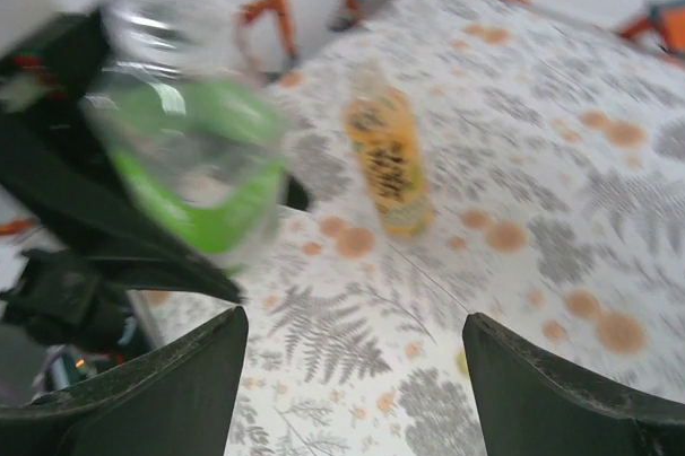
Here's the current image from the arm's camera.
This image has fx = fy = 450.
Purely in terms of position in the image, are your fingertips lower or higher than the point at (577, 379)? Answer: In the image, the fingertips appear higher than the point at (577, 379).
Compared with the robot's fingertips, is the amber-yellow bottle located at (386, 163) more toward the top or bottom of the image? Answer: The amber-yellow bottle located at (386, 163) is nearer the top of the image than the robot's fingertips.
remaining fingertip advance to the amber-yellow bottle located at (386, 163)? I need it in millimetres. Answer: 250 millimetres in the pointing direction.
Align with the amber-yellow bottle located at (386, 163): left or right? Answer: Should be right.
